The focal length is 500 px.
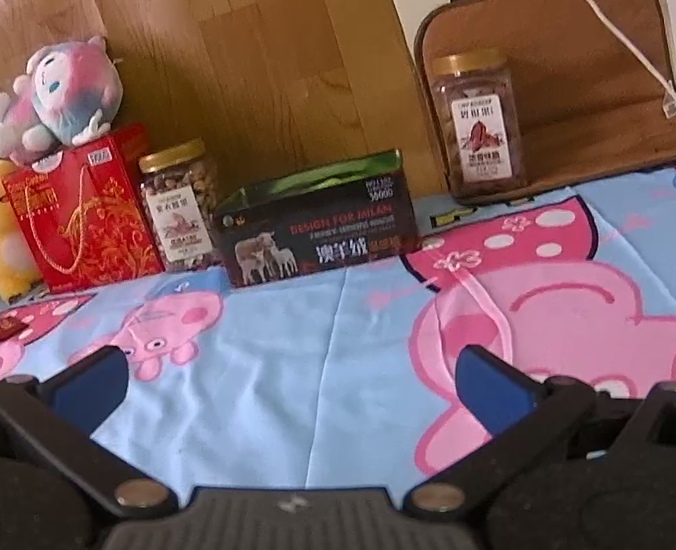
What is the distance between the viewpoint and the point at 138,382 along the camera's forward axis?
0.383 meters

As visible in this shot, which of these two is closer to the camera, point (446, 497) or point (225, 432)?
point (446, 497)

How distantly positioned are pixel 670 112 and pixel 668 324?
468 mm

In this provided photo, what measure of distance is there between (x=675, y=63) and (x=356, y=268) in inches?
21.96

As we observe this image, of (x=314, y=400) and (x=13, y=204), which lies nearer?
(x=314, y=400)

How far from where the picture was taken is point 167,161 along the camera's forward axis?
566mm

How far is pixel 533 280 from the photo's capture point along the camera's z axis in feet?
1.215

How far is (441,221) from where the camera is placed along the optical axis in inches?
20.94

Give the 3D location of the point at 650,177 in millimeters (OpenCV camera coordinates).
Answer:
(347, -98, 466)

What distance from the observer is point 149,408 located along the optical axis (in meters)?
0.347

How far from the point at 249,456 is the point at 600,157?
532 millimetres

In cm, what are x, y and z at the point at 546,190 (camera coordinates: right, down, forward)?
(23.2, -8.8, 51.6)

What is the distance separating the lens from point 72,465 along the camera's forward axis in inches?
2.38

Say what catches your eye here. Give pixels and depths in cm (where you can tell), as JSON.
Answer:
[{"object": "small red packet", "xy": [3, 330], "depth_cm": 54.6}, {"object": "red biscuit gift box", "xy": [88, 208], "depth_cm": 58.7}, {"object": "white cable", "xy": [605, 19]}, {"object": "open dark tin box", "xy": [315, 229], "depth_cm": 47.7}, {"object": "gold-lidded nut jar", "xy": [179, 206], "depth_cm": 57.4}]

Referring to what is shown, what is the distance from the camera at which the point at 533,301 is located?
1.129 feet

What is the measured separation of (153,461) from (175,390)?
76 millimetres

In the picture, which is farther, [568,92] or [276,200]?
[568,92]

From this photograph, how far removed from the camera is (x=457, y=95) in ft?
1.713
